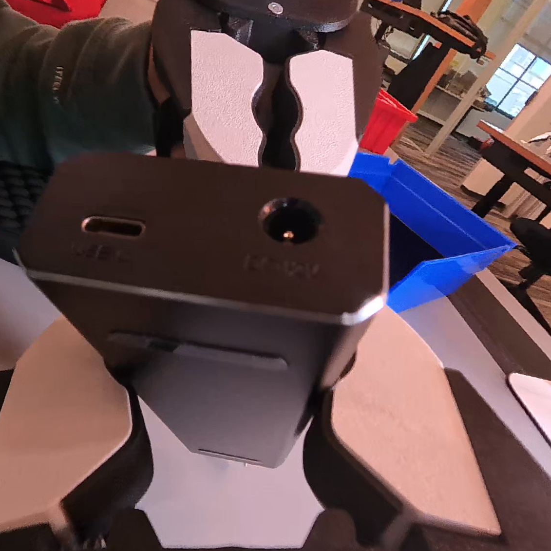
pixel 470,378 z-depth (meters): 0.454
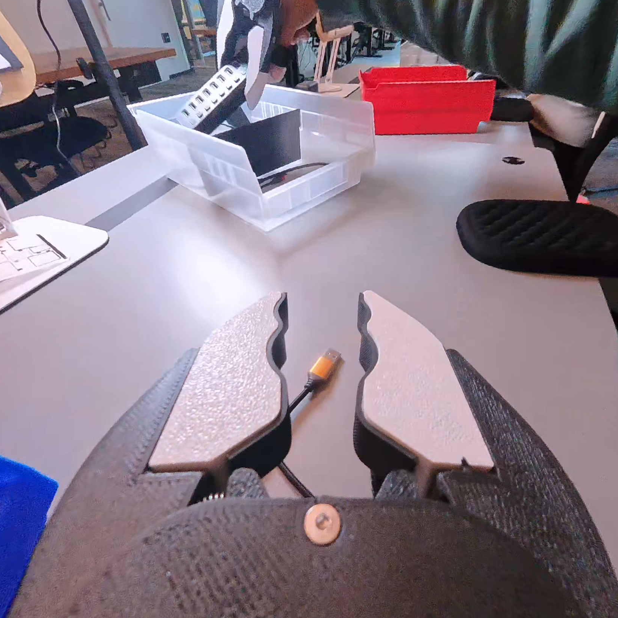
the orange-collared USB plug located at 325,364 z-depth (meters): 0.233
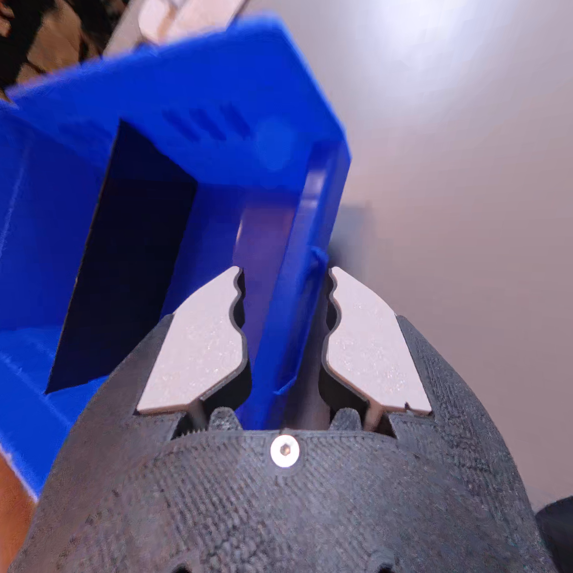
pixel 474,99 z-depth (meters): 0.145
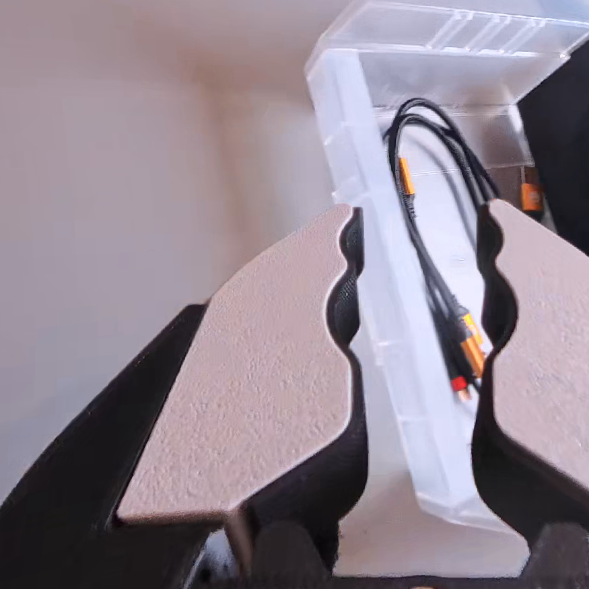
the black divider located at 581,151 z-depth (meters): 0.272
